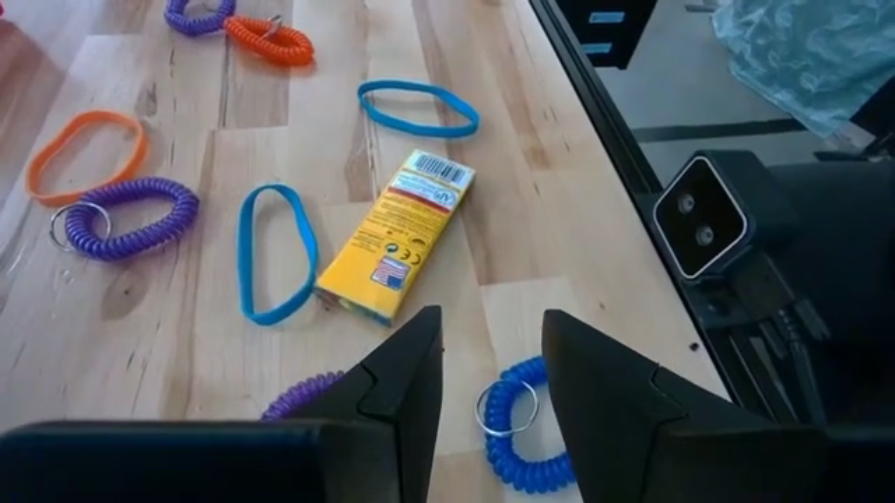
the small yellow rectangular box width across: 35 mm.
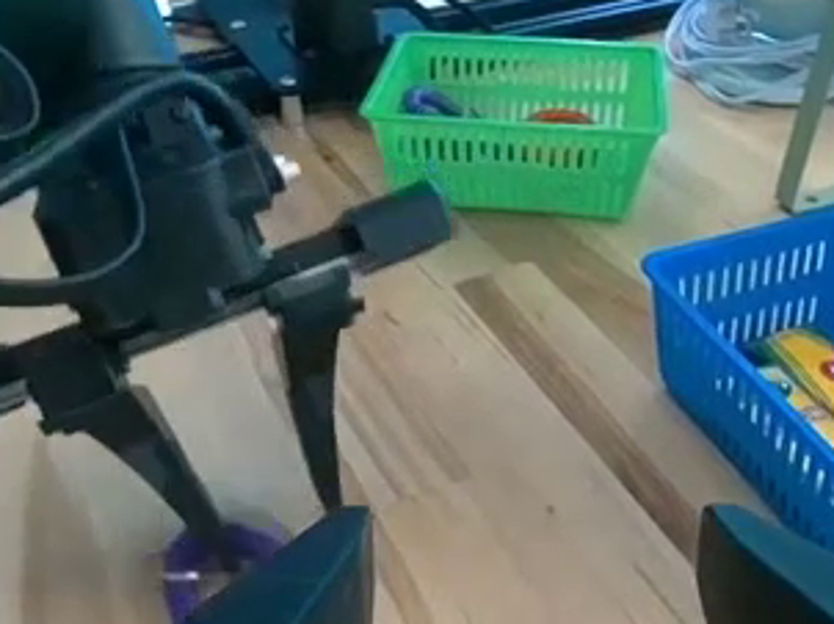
the green plastic basket near (501, 161) width across: 148 mm.
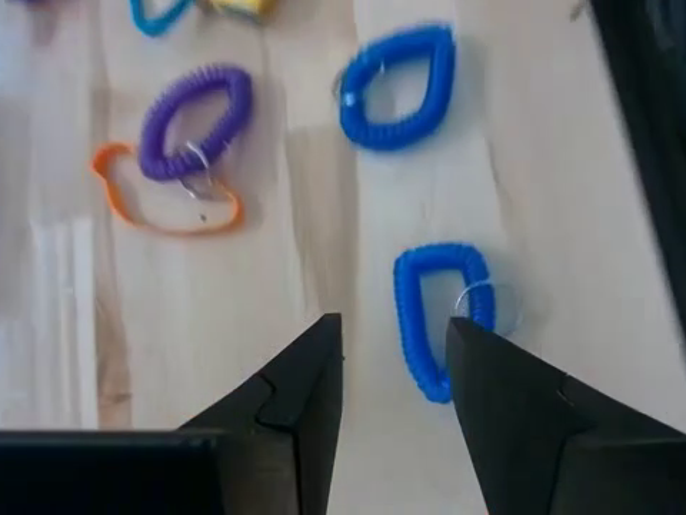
the blue coil near (422, 42) width across: 44 mm.
